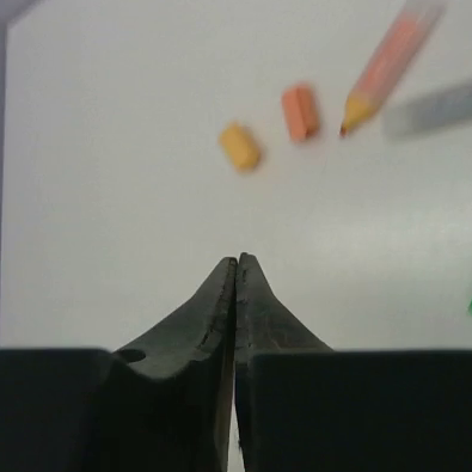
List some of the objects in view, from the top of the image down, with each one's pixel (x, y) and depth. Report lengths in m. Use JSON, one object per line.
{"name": "orange eraser", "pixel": [299, 108], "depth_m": 0.348}
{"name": "yellow eraser", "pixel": [240, 147], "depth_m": 0.383}

